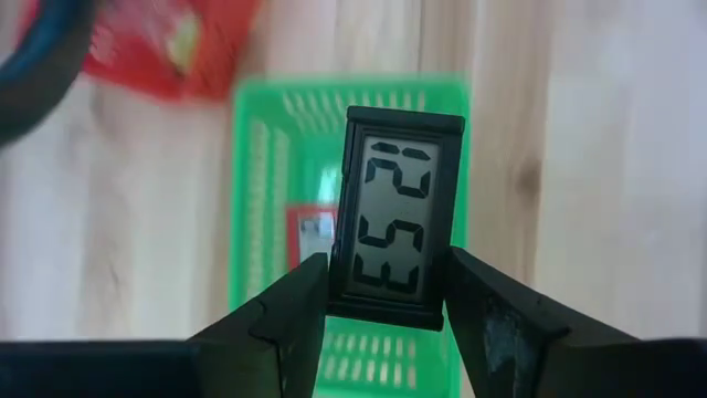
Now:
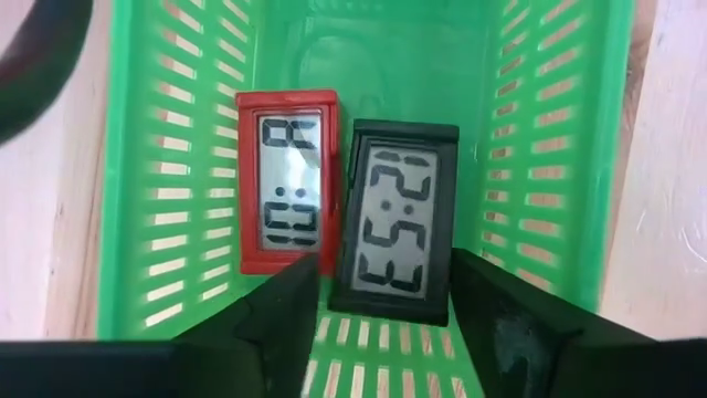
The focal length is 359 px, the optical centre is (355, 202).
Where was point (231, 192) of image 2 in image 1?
hidden
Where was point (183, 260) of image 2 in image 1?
hidden
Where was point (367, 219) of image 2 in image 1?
moved
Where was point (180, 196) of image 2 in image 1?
hidden
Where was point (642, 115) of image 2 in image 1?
[545, 210]
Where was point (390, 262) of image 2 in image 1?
moved
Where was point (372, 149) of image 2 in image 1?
moved
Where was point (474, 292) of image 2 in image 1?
on the gripper
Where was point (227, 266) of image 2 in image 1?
hidden
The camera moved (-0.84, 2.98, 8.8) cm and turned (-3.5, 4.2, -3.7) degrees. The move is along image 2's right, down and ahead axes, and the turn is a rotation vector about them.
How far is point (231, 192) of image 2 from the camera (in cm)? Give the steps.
Same point in image 1: hidden, so can't triangulate
Estimated depth ≈ 12.6 cm
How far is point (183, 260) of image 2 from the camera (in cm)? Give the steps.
Same point in image 1: hidden, so can't triangulate
Estimated depth ≈ 10.4 cm
